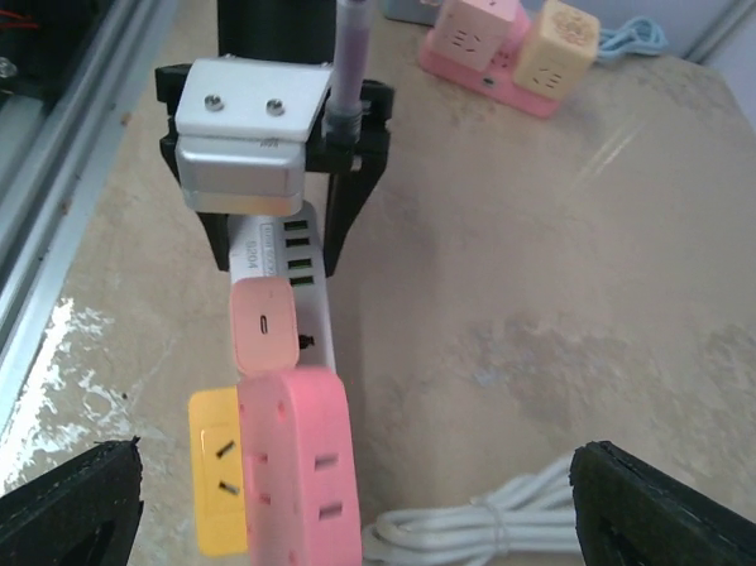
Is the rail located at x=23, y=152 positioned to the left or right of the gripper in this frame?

left

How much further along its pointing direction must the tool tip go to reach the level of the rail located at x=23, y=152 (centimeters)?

approximately 26.9 cm

